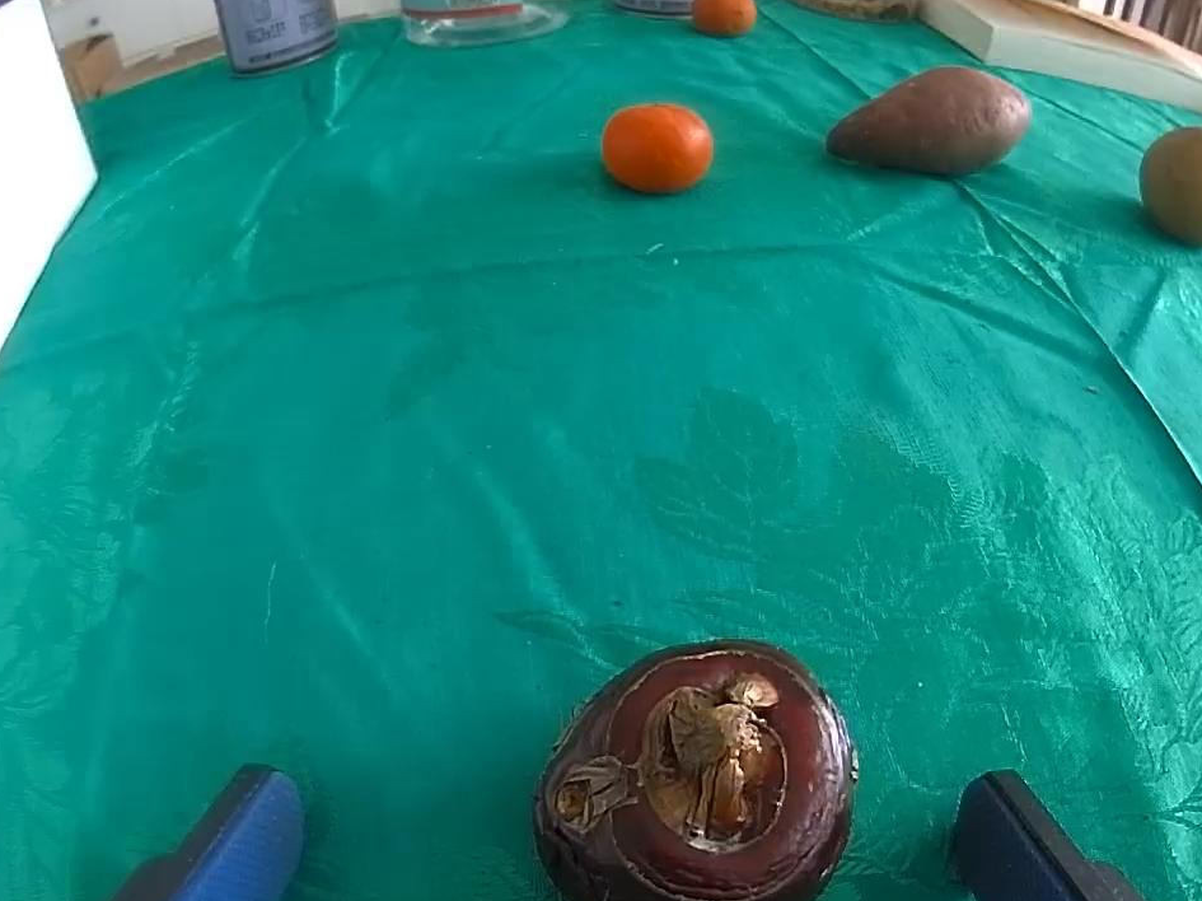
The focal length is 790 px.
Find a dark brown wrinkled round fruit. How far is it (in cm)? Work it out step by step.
Position in the image: (695, 794)
Endpoints: (545, 769), (849, 812)
Span in pixels = sqrt((849 - 545)^2 + (812 - 769)^2) = 307 px
Actual span: about 3.9 cm
Depth = focal length * actual span / span in pixels = 790 * 3.9 / 307 = 10.0 cm
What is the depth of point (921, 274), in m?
0.196
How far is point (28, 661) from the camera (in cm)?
12.4
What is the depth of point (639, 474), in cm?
15.1
